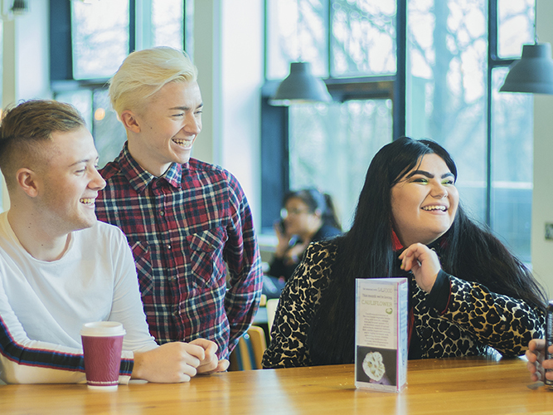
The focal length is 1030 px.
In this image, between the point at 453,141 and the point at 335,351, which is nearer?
the point at 335,351

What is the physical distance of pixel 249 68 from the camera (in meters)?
8.04

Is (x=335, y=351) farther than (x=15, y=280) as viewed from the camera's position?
Yes

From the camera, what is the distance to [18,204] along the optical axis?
7.04 ft

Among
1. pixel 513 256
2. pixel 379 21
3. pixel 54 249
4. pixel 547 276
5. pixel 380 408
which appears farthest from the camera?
pixel 379 21

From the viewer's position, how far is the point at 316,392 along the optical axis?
198cm

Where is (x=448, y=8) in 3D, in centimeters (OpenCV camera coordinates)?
(113, -131, 681)

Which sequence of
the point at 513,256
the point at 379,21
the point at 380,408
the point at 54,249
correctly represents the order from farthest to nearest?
1. the point at 379,21
2. the point at 513,256
3. the point at 54,249
4. the point at 380,408

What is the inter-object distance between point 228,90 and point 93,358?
6113mm

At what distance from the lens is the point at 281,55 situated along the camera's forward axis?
8.03 metres

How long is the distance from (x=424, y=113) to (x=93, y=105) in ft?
12.4

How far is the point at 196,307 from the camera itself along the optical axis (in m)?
2.72

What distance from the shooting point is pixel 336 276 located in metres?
2.50

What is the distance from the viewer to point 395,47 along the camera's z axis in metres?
7.12

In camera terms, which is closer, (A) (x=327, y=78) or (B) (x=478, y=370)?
(B) (x=478, y=370)

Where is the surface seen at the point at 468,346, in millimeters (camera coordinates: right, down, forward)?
(466, 337, 2507)

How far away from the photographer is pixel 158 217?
2703mm

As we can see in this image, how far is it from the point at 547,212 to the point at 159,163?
147 inches

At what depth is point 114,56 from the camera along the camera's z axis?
9.42 m

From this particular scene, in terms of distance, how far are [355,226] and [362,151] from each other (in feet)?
16.7

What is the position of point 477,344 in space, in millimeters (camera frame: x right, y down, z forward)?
(486, 330, 2499)

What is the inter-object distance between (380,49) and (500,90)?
262cm

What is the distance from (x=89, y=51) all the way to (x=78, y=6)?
0.52 m
